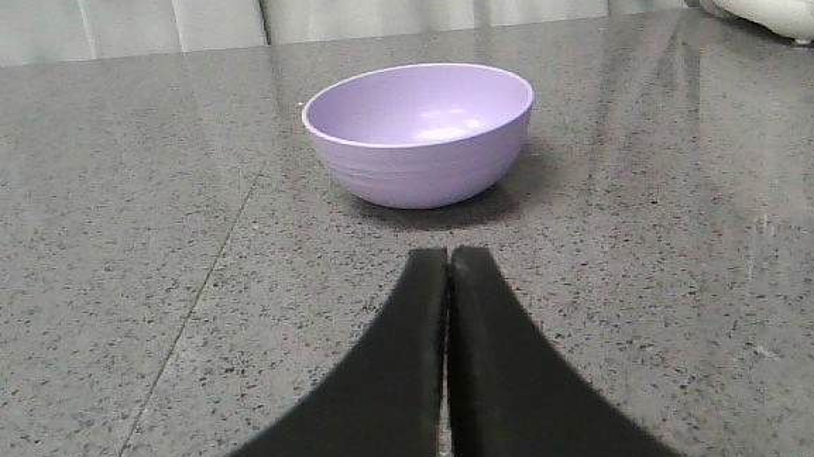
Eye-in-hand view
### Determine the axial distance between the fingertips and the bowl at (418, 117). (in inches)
13.1 inches

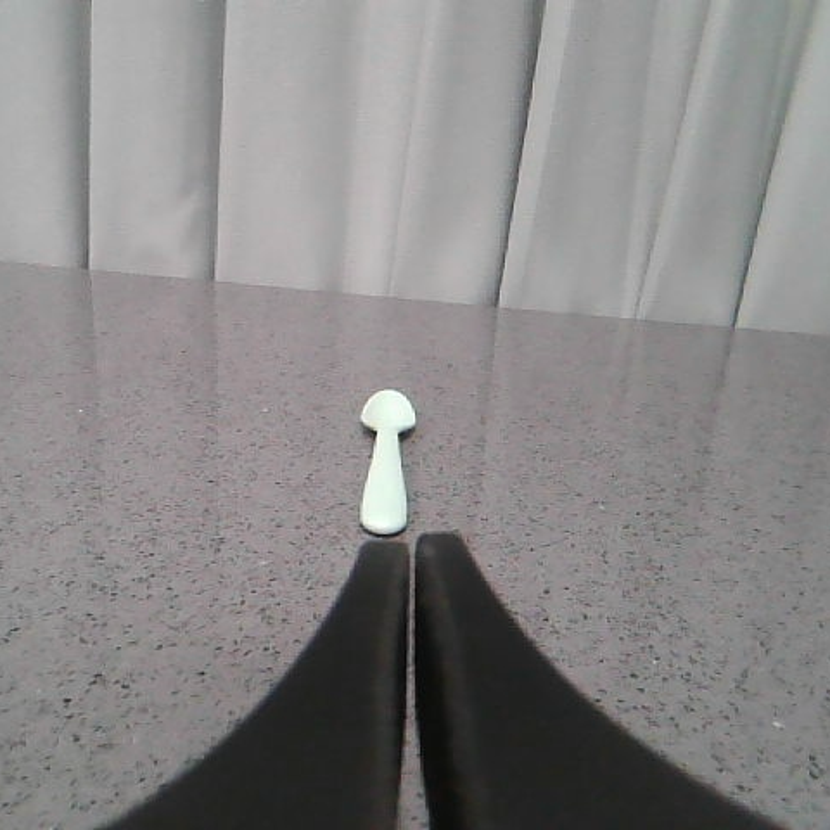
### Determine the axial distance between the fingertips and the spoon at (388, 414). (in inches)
14.1 inches

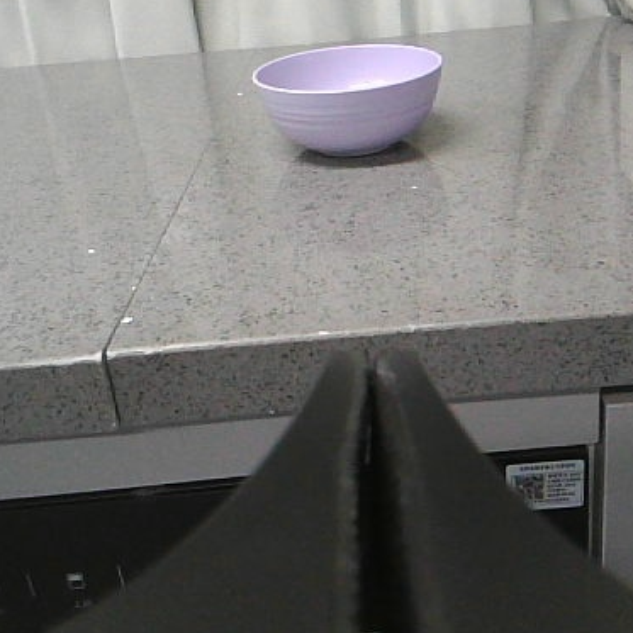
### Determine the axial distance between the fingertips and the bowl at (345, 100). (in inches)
16.6 inches

